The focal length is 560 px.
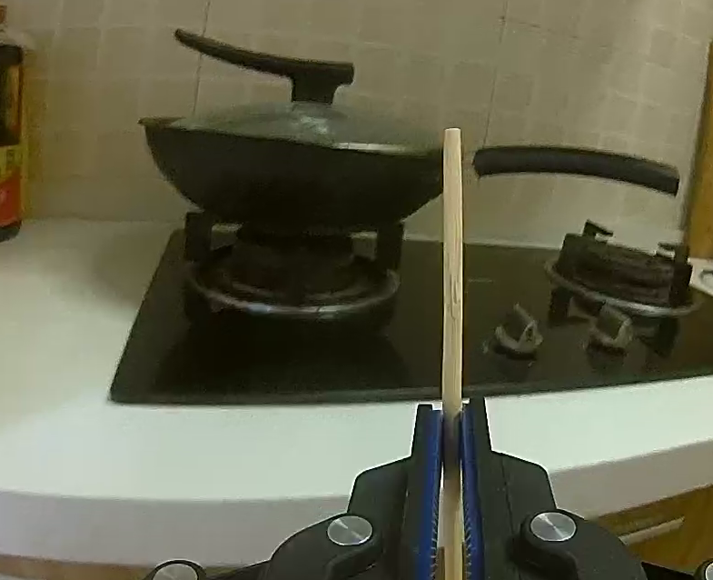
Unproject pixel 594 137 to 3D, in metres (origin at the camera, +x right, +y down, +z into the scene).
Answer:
(0.410, -0.270, 0.888)

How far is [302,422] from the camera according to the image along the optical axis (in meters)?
0.34

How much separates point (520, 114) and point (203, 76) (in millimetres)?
501

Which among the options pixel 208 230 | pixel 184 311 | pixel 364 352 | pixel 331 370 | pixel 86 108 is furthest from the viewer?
pixel 86 108

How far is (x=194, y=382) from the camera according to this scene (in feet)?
1.18

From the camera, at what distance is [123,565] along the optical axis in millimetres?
267

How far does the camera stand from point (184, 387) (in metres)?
0.35

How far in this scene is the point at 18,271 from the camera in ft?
1.73

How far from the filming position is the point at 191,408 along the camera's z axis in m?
0.34

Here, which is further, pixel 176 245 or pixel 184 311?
pixel 176 245

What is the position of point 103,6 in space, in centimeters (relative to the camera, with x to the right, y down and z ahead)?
(-37.9, -39.3, 66.7)

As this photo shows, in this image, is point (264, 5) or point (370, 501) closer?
point (370, 501)

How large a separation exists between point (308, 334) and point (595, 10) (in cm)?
76.2

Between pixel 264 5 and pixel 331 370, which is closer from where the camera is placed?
pixel 331 370

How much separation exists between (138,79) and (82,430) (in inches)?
22.89

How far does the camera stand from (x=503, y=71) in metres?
0.82

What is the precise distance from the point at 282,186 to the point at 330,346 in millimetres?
130

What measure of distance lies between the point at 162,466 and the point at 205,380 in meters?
0.09

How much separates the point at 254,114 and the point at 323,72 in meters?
0.10

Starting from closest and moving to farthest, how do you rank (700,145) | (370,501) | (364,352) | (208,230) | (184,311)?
(370,501)
(364,352)
(184,311)
(208,230)
(700,145)

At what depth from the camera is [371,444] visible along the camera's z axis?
0.33 meters

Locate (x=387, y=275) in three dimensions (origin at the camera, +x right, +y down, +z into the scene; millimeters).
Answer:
(32, -16, 590)

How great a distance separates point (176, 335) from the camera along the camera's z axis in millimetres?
421
